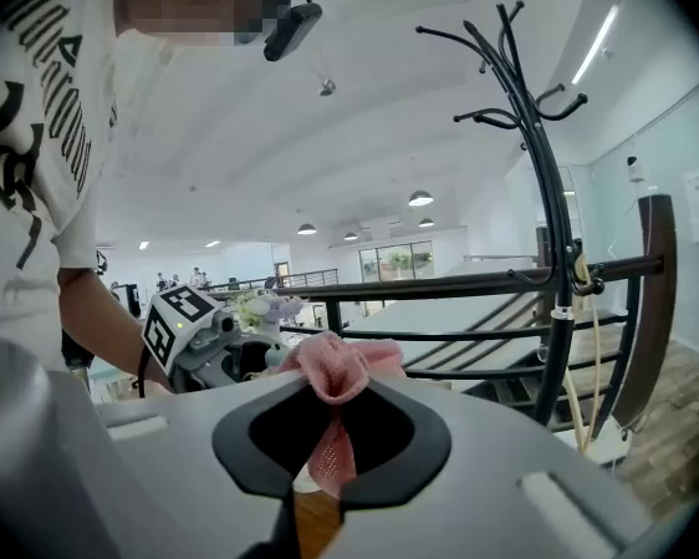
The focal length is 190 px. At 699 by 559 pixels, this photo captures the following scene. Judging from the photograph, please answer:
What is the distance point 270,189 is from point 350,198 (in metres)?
2.31

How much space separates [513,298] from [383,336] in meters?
1.84

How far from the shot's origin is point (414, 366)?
2102mm

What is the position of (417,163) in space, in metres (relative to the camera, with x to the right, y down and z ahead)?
(1.649, -2.760, 3.945)

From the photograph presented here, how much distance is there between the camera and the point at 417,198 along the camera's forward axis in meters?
3.51

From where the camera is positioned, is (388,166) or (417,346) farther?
(388,166)

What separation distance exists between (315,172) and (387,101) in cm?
226.2

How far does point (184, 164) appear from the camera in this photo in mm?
2488

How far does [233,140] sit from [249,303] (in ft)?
11.78

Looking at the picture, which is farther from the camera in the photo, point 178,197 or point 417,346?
point 178,197

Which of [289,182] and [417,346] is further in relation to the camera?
[289,182]

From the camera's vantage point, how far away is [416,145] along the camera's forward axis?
3305 millimetres

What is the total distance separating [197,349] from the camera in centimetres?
15.9

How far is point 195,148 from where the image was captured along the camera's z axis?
2.25m

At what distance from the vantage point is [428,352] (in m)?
2.05

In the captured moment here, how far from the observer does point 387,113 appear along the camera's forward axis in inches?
97.94

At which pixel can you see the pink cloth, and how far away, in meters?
(336, 369), 0.091 meters

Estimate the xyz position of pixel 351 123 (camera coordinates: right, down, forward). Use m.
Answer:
(0.055, -2.689, 2.680)
